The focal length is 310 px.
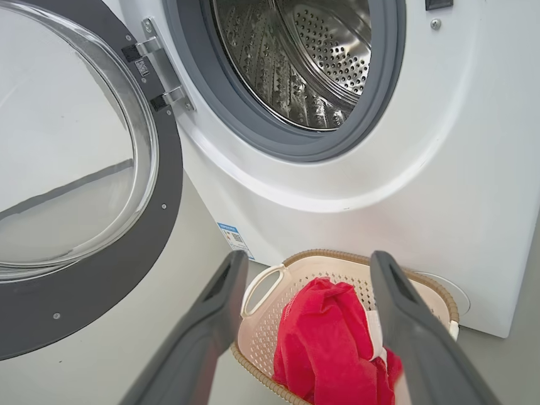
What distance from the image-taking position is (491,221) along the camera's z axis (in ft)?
1.060

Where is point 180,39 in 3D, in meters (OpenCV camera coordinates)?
(-0.127, -0.233, 0.483)

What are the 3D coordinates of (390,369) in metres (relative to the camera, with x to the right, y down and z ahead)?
(0.167, 0.232, 0.399)

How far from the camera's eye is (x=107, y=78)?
0.465 m

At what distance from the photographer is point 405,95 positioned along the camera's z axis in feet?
1.068

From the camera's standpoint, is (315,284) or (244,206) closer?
(315,284)

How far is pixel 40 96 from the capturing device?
1.462 ft

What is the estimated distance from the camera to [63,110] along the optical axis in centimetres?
46.4

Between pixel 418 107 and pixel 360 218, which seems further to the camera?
pixel 360 218

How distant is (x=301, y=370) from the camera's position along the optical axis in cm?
38.6

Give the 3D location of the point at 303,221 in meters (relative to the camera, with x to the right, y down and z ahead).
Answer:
(0.057, 0.032, 0.533)

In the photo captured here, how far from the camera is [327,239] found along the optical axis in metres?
0.526

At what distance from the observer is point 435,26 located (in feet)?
0.894

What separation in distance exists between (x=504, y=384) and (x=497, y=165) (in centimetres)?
32.0

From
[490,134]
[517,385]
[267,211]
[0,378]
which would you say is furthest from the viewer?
[0,378]

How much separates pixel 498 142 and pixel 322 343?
0.293m

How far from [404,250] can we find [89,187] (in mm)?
473

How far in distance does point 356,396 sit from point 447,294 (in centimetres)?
17.7

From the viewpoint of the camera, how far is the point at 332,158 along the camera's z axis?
1.444 feet

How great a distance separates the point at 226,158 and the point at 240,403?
42.6 cm

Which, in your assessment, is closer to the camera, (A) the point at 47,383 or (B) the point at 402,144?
(B) the point at 402,144

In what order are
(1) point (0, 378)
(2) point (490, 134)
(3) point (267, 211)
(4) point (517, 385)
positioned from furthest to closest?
1. (1) point (0, 378)
2. (3) point (267, 211)
3. (4) point (517, 385)
4. (2) point (490, 134)

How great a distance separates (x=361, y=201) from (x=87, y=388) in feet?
2.234
